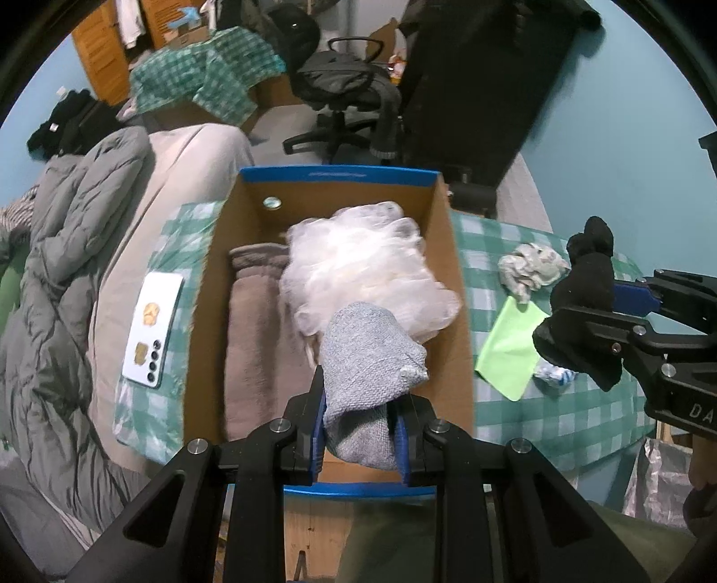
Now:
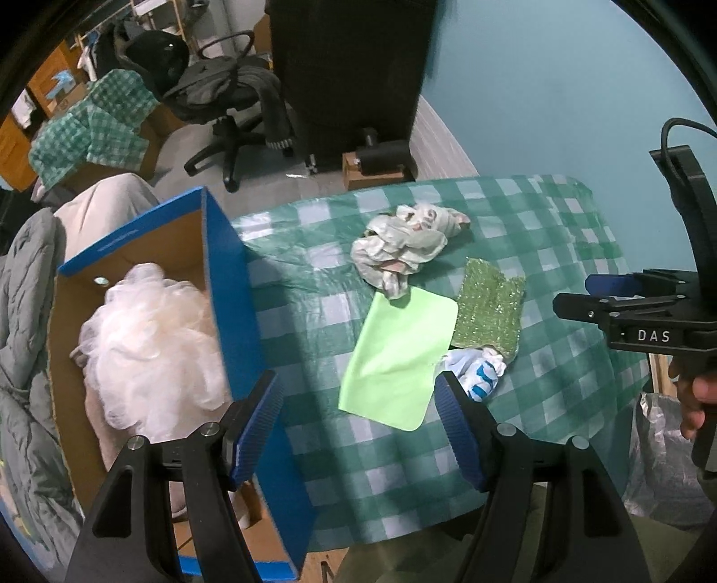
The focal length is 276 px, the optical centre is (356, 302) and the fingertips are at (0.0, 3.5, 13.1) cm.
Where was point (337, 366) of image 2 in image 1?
[477, 339]
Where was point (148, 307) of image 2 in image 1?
[400, 236]
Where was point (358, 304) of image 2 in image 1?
[496, 300]
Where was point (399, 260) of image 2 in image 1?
[530, 278]
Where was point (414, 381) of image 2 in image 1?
[522, 365]
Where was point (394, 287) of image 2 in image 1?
[524, 295]
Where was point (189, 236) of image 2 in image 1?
[407, 203]
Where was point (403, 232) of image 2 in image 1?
[537, 261]
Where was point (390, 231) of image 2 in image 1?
[531, 257]
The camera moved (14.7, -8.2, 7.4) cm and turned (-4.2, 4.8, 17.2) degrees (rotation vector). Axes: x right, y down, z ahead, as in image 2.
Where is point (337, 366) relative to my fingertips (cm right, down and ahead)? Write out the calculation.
Same point in image 1: (477, 339)
Lens distortion: too large to triangulate
Depth by eye ~ 26.1 cm
Right of the camera ~ -1.9 cm
Down from the camera ~ 6.2 cm
From the fingertips = (right, down, depth) - fingertips = (-1.9, 6.2, 26.1) - (0.0, 3.5, 13.1) = (-1.9, 2.7, 13.0) cm
Is that point where the fingertips would close? no
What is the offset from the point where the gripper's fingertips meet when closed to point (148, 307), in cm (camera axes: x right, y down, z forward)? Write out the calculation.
Same point in image 1: (400, 236)
Lens distortion: too large to triangulate
Depth by eye ~ 15.2 cm
Right of the camera ~ -14.5 cm
Down from the camera ~ 0.4 cm
From the fingertips = (right, down, depth) - fingertips = (-14.5, 0.4, 15.2) - (0.0, 3.5, 13.1) = (-14.5, -3.1, 2.1) cm
Is that point where the fingertips would close? no
